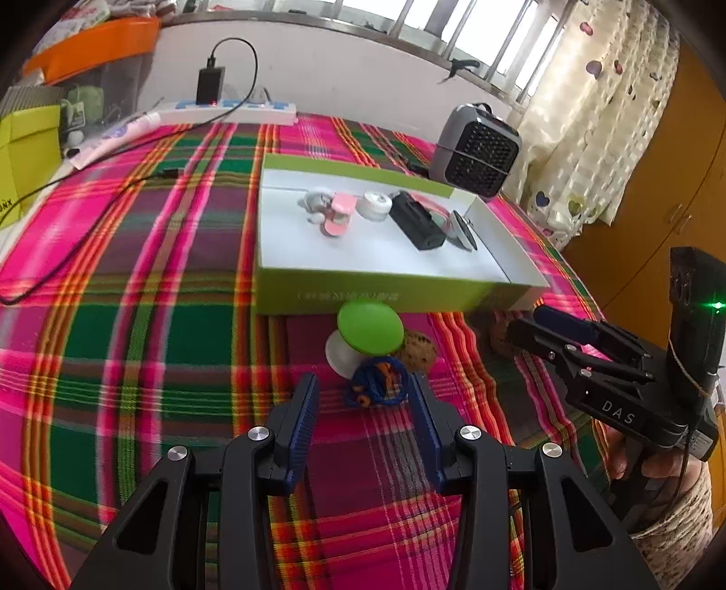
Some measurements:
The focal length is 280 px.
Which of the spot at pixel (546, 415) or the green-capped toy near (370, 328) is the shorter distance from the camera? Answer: The green-capped toy near (370, 328)
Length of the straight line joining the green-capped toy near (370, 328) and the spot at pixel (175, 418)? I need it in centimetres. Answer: ~10.3 cm
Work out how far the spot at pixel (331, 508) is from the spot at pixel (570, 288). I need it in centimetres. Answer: ~40.0 cm
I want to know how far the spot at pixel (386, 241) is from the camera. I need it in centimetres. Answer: ~22.7 cm
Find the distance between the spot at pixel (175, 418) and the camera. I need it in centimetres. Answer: ~10.0 cm
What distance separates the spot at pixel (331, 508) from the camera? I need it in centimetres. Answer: ~9.9 cm
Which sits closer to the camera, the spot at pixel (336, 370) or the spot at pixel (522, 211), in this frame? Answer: The spot at pixel (336, 370)
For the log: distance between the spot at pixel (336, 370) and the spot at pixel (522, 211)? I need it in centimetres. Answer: ~50.3 cm
